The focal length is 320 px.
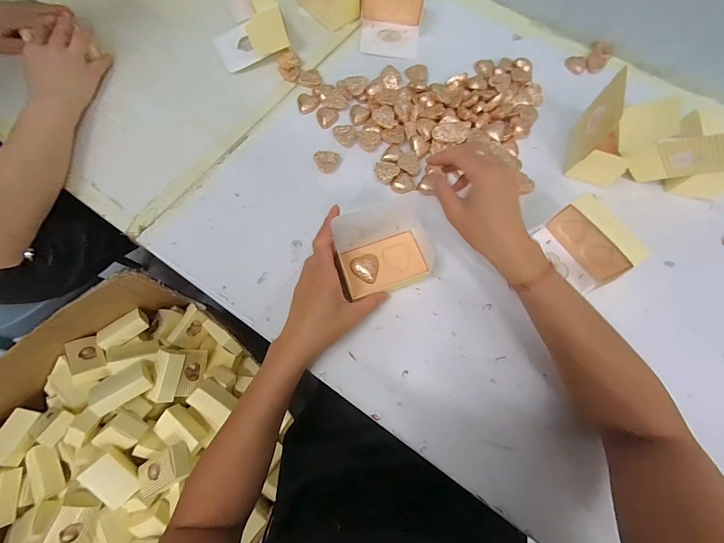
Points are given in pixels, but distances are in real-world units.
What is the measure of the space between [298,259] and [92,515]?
680 millimetres

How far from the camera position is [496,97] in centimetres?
46.2

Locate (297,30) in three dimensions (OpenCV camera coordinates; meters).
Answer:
(-0.111, -0.412, 0.556)

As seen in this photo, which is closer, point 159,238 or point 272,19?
point 159,238

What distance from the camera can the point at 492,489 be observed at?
0.33 metres

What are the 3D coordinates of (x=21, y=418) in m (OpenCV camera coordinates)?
(-0.735, 0.317, 0.700)

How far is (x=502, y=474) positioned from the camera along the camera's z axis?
334 millimetres

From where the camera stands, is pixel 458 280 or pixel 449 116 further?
pixel 449 116

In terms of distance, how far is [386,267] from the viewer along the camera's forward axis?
378 millimetres

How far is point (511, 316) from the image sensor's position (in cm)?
39.4

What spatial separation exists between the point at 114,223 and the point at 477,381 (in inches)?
19.28

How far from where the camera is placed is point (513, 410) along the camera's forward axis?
35.5 centimetres

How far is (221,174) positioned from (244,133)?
0.07 meters

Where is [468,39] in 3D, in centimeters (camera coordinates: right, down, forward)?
(18.7, -40.7, 57.0)

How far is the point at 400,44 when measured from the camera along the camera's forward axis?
55.7 centimetres

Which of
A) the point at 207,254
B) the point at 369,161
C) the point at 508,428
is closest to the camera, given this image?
the point at 508,428

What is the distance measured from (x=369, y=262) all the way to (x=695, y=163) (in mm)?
427

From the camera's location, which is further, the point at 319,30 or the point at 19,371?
the point at 19,371

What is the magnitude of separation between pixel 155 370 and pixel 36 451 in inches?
10.90

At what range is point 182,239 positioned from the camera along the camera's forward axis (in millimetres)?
411

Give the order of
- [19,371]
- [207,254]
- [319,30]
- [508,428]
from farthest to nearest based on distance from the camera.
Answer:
[19,371] > [319,30] > [207,254] > [508,428]

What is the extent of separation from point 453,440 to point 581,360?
0.494 ft

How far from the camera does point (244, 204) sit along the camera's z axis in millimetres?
432
